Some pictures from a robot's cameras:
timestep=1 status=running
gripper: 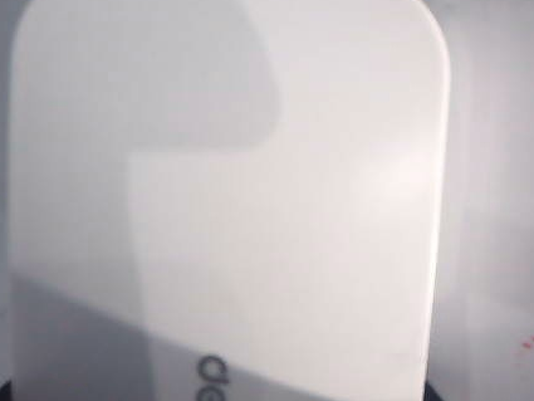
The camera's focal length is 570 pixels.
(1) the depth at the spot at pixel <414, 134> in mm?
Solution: 76 mm.
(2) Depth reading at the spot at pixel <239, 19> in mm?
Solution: 73 mm.
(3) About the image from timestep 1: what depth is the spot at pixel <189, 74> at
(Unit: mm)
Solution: 74 mm.
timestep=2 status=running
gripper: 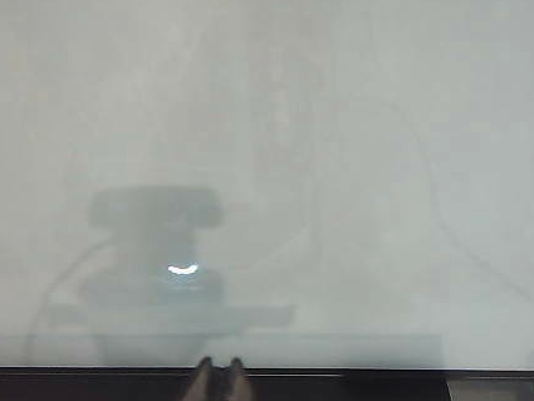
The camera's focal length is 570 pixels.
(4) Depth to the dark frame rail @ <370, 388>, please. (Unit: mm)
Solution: 515 mm.
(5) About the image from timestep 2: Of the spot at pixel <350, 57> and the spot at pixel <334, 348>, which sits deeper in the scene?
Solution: The spot at pixel <334, 348>.
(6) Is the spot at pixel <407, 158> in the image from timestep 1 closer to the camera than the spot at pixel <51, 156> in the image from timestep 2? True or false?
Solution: True.
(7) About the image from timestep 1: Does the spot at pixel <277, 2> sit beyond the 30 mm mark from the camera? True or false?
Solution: True.
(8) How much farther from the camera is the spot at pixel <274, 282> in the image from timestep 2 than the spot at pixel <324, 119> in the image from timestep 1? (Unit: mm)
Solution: 358 mm.
